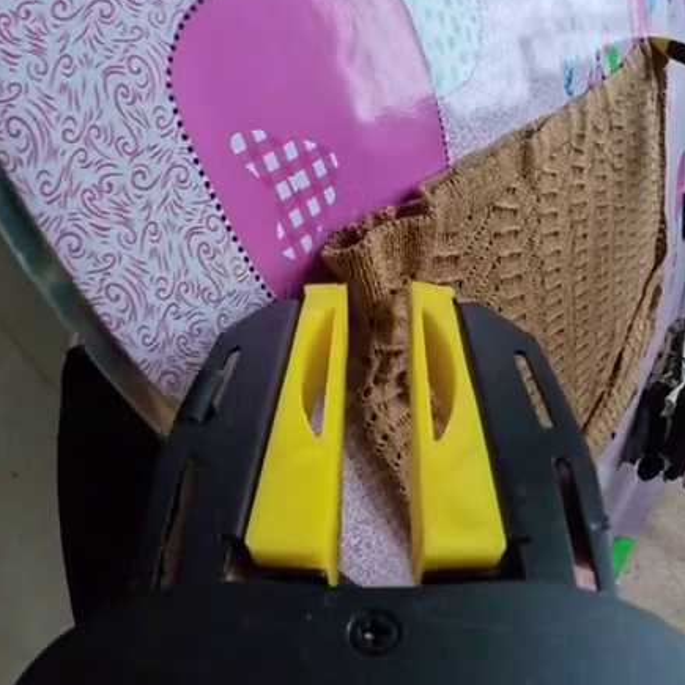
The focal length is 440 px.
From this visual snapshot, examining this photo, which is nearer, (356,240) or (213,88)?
(213,88)

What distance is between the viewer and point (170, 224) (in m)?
0.144

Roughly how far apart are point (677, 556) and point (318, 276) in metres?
1.433

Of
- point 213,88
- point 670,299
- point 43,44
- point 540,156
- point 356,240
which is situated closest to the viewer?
point 43,44

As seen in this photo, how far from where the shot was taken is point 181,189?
0.469 ft

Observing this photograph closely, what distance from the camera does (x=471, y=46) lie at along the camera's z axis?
217 mm

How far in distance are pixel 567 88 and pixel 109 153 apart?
0.362 meters

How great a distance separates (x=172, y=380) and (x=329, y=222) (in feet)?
0.306

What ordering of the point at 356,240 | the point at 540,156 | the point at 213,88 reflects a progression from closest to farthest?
the point at 213,88, the point at 356,240, the point at 540,156

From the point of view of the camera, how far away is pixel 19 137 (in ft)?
0.336

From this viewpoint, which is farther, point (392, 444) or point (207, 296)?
point (392, 444)

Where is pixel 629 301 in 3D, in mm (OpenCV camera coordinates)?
(423, -54, 567)

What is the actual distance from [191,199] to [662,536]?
1483mm

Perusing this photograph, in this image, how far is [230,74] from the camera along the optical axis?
13.9 centimetres

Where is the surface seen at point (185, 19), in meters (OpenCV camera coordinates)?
(-0.057, -0.107, 0.121)

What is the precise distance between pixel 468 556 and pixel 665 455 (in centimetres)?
120.3

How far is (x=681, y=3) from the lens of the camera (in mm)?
579

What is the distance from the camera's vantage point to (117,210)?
0.130m

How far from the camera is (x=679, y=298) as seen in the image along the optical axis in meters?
1.022

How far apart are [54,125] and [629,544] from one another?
1.486m

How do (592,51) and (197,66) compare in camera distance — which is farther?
(592,51)

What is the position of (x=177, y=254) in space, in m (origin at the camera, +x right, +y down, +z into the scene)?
(-0.059, -0.030, 0.149)

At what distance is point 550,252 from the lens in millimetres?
335
